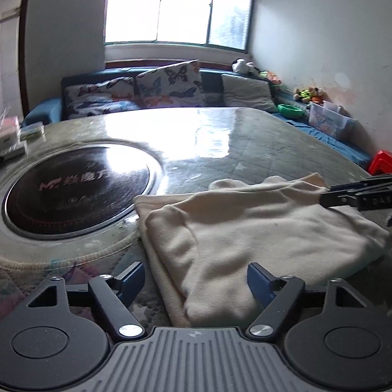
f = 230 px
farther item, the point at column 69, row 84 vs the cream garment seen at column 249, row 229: The point at column 69, row 84.
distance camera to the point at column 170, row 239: 187 mm.
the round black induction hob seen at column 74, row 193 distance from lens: 259 mm.
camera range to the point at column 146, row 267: 176 mm.
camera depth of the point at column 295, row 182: 282 mm.
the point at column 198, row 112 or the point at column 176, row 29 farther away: The point at column 176, row 29.
